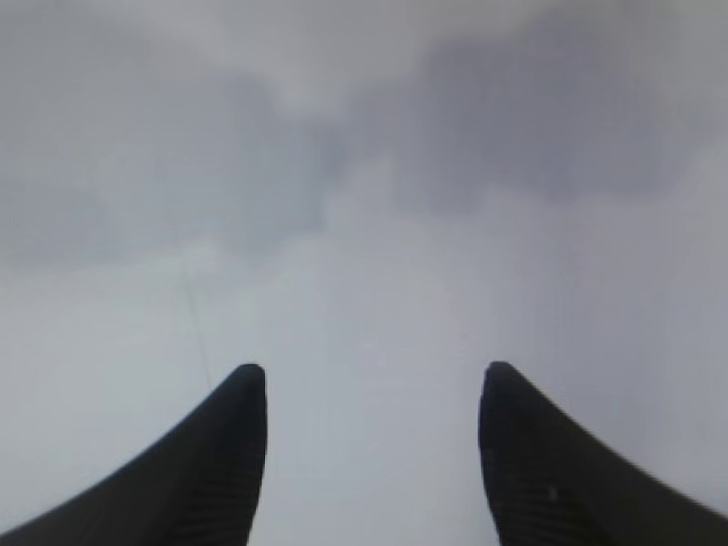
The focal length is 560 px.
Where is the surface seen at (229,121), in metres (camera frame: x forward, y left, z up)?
(0.194, 0.047, 0.046)

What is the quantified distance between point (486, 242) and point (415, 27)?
0.082 metres

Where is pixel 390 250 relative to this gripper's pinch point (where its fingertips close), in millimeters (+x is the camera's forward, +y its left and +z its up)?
(90, -8, 33)

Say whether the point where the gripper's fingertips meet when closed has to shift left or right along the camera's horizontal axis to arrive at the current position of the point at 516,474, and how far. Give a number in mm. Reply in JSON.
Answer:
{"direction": "right", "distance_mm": 24}

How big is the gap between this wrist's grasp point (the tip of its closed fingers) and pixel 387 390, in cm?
10.3

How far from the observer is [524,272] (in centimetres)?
21.9

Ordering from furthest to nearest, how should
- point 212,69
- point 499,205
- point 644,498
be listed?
point 499,205, point 212,69, point 644,498

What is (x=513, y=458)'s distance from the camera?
0.098m

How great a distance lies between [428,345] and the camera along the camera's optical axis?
220 millimetres

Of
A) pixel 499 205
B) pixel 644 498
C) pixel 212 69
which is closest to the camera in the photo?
pixel 644 498

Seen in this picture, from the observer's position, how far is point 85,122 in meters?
0.189

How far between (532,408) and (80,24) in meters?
0.179

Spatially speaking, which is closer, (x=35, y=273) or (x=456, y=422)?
(x=35, y=273)

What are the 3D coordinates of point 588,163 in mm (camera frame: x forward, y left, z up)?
(214, -85, 35)

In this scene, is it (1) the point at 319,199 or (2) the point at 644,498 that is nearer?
(2) the point at 644,498

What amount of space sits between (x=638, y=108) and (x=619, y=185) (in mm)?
29

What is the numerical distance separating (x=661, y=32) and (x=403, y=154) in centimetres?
10.5

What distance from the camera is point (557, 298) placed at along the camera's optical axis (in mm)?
223

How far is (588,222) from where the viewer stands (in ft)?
0.718

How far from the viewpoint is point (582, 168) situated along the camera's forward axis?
0.214m

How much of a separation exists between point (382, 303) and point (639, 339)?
0.356ft

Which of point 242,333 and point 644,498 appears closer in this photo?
point 644,498

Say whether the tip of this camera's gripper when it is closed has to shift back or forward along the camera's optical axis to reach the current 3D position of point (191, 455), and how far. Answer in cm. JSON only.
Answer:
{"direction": "back", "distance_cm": 3.8}

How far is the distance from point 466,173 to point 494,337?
66 millimetres

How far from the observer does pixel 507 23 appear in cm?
20.0

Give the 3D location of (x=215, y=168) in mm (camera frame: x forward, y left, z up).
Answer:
(197, 52, 30)

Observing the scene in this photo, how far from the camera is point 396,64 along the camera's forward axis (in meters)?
0.198
